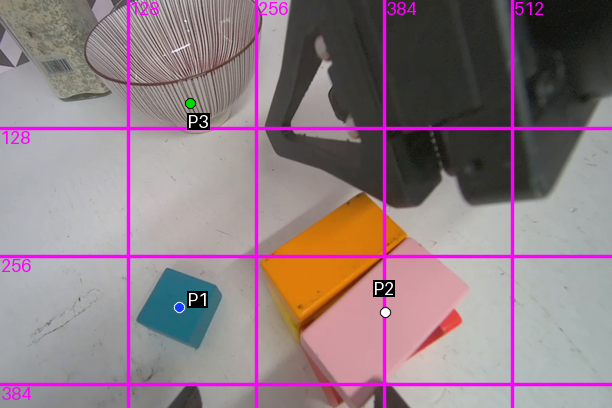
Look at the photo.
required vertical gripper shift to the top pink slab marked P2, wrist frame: Up by 16 mm.
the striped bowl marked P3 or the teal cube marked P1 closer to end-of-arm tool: The teal cube.
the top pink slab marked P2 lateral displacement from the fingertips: Right by 38 mm.
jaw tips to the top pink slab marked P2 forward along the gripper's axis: 21 mm.
